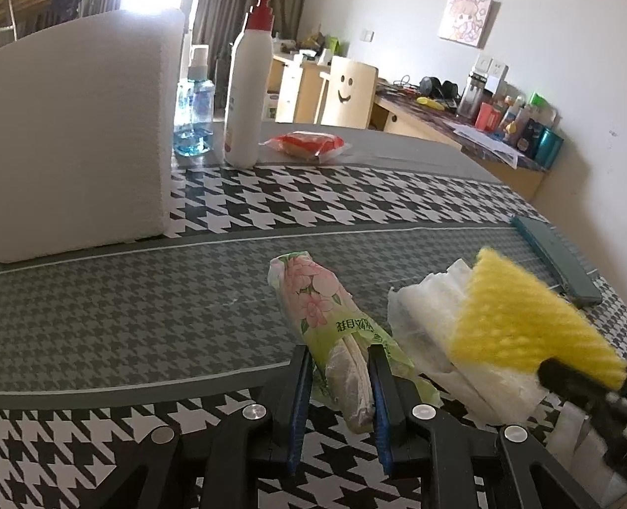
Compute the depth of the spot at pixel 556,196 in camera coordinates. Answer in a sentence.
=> The spot at pixel 556,196 has a depth from the camera of 87.1 cm.
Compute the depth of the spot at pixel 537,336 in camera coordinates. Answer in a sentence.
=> The spot at pixel 537,336 has a depth from the camera of 12.0 cm.
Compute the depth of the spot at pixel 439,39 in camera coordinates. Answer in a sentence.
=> The spot at pixel 439,39 has a depth from the camera of 123.8 cm.
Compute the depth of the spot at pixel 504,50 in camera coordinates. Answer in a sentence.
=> The spot at pixel 504,50 has a depth from the camera of 92.5 cm.
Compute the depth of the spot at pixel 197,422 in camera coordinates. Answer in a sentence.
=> The spot at pixel 197,422 has a depth from the camera of 11.8 cm.
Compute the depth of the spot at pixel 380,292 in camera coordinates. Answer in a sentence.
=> The spot at pixel 380,292 has a depth from the camera of 20.4 cm.
